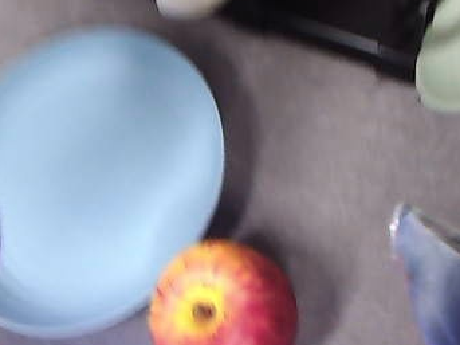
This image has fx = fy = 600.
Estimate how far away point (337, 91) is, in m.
0.373
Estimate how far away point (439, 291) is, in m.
0.098
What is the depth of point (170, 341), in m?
0.296
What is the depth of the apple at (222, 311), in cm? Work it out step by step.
Actual span ≈ 7.4 cm
Endpoints: (150, 303), (297, 320)
Apparent span = √((297 - 150)² + (320 - 303)²) = 148 px
Distance = focal length · actual span / apparent span = 600 · 7.4 / 148 = 30.0 cm
